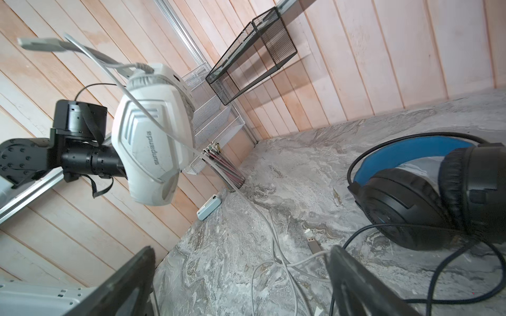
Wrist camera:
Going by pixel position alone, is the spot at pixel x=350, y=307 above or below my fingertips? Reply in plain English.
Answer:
In the picture, the spot at pixel x=350, y=307 is below the fingertips.
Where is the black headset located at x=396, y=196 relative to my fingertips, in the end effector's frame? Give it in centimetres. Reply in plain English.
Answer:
The fingertips will meet the black headset located at x=396, y=196 after a gripper-frame move of 19 centimetres to the right, 5 centimetres down and 10 centimetres forward.
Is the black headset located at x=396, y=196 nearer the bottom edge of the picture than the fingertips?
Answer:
No.
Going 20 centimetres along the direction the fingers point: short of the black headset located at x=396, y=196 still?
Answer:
No
